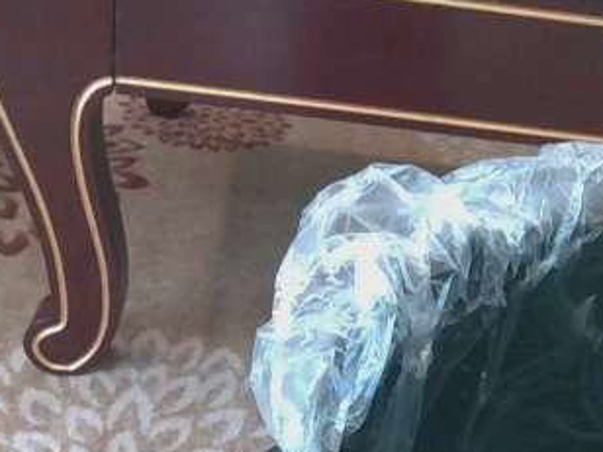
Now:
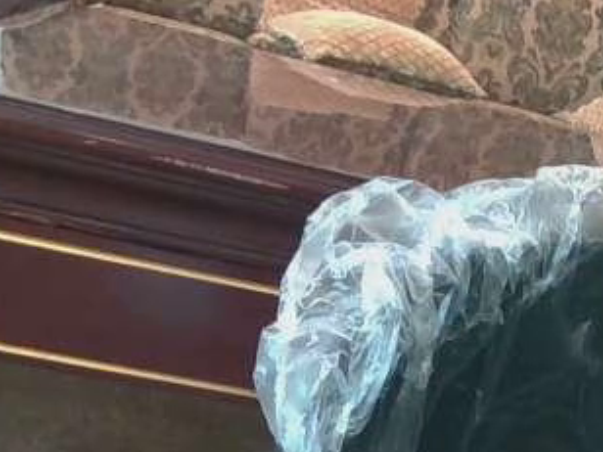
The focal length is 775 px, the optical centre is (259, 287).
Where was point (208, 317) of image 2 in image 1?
[600, 66]
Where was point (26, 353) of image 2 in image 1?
[419, 116]
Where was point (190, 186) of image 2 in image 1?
out of view
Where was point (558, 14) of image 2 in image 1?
out of view
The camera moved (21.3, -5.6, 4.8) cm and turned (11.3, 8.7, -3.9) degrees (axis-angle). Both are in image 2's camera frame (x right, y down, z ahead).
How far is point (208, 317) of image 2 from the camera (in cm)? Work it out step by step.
In image 1: (600, 66)
Lens distortion: small
With the camera's turn undone = (600, 66) rotated by (-11.3, -8.7, 3.9) degrees = (467, 249)
Shift in x = 467 - 208 = 259 px
Pixels from centre = 467 - 259 = 208 px
Depth = (focal length * move right - pixels from centre * move ahead) / shift = (775 * 21.3 - 208 * 4.8) / 259 = (16507.5 - 998.4) / 259 = 15509.1 / 259 = 59.9 cm
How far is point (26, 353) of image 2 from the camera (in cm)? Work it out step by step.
In image 1: (419, 116)
Lens distortion: small
With the camera's turn undone = (419, 116) rotated by (-11.3, -8.7, 3.9) degrees = (302, 280)
Shift in x = 302 - 26 = 276 px
Pixels from centre = 302 - 259 = 43 px
Depth = (focal length * move right - pixels from centre * move ahead) / shift = (775 * 21.3 - 43 * 4.8) / 276 = (16507.5 - 206.4) / 276 = 16301.1 / 276 = 59.1 cm
